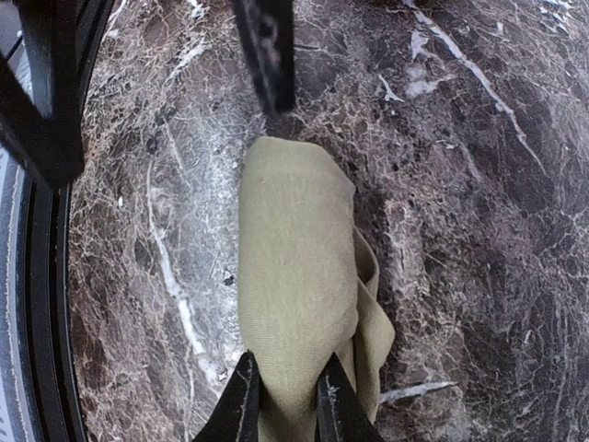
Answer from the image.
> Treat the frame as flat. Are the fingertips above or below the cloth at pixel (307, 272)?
Below
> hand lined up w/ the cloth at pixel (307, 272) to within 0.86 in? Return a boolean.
False
